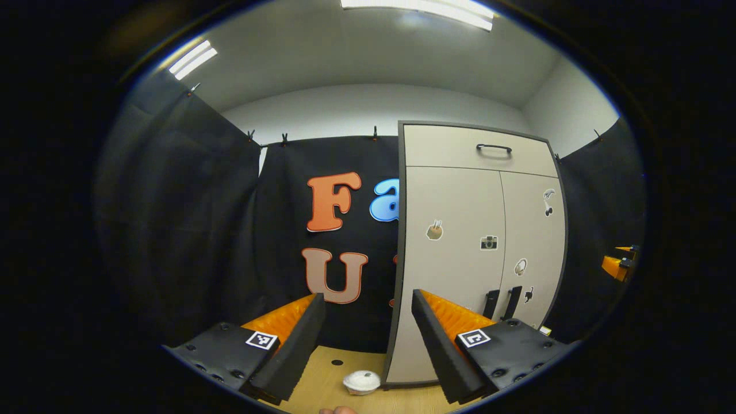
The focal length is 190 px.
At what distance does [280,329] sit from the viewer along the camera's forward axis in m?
0.077

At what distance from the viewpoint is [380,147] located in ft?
2.651

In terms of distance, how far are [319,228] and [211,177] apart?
53.1 cm

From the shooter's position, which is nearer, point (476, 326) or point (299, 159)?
point (476, 326)

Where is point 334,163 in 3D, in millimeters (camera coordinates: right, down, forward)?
(-152, -250, 827)

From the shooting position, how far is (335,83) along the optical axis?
49.41 inches

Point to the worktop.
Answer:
(322,390)

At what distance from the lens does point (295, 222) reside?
80.1 cm

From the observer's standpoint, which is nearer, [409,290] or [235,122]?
[409,290]

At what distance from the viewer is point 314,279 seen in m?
0.738

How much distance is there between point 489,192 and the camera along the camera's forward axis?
1.215 feet

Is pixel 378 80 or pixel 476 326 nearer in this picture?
pixel 476 326

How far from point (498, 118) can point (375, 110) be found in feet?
3.510

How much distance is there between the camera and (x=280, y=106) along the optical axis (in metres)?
1.192

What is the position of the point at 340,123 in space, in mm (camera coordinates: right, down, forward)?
(-174, -656, 1097)

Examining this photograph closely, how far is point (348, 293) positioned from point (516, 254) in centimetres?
64.3

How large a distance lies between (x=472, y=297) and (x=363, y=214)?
53.6cm

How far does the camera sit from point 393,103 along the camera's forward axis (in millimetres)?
1130
